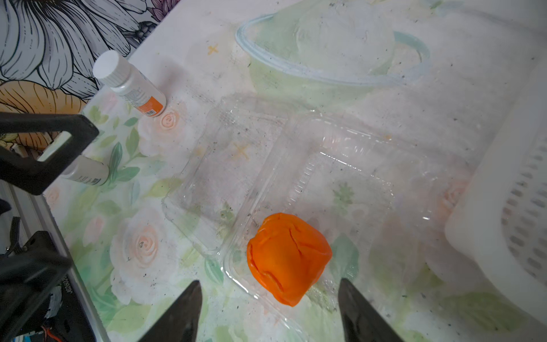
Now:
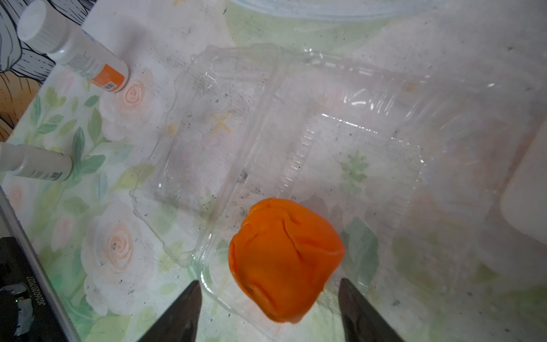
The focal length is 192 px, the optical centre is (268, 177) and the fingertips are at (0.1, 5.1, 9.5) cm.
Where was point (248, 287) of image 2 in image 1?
[262, 274]
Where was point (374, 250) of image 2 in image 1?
[355, 260]
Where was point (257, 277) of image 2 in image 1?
[269, 267]
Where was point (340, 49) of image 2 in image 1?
[336, 105]
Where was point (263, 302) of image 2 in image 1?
[273, 285]
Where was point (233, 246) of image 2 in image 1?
[250, 246]
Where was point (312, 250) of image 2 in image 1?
[309, 250]
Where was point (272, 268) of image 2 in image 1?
[280, 261]
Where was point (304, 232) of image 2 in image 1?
[304, 238]
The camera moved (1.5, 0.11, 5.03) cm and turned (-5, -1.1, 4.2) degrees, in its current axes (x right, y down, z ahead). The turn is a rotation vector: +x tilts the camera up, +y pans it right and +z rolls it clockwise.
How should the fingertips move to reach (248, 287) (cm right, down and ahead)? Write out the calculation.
Match in image 1: (262, 274)
Lens distortion: small
Corrected for the turn = (262, 274) rotated by (5, 1.1, -4.2) degrees = (272, 254)
Parallax in y = 254 − 287 = -33 px
Pixels from centre = 254 − 177 = 77 px
Depth = (focal length × move down − pixels from centre × move ahead) ÷ parallax = (192 × 0.11 − 77 × 5.03) ÷ (-33) = (21.12 − 387.31) ÷ (-33) = -366.19 ÷ (-33) = 11.1 cm
Right of the camera ≈ -1.2 cm
Down from the camera ≈ 5.9 cm
Offset = (right, down, depth) − fingertips = (-1.2, 5.9, 11.1) − (0.1, 5.1, 9.5) = (-1.3, 0.8, 1.6) cm
Is that point where the fingertips would close? maybe
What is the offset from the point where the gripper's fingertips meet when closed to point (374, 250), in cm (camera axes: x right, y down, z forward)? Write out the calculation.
Match in image 1: (355, 260)
Lens distortion: small, but non-square pixels can throw off triangulation
Depth ≈ 15.0 cm
Right of the camera ≈ 8.3 cm
Down from the camera ≈ 5.3 cm
Offset = (right, down, depth) − fingertips = (8.3, 5.3, 15.0) − (0.1, 5.1, 9.5) = (8.2, 0.2, 5.5) cm
Is that point where the fingertips would close? no
